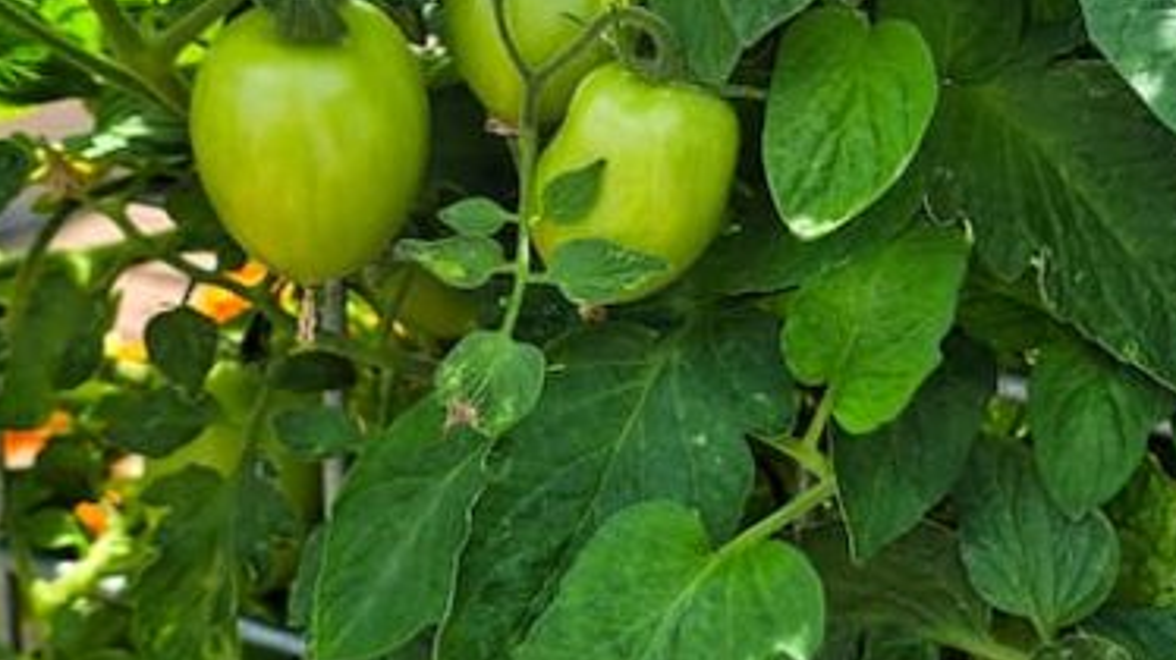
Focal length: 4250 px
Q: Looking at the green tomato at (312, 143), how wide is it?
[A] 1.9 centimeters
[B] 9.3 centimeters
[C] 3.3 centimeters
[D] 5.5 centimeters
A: D
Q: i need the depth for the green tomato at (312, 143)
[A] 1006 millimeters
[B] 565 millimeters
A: A
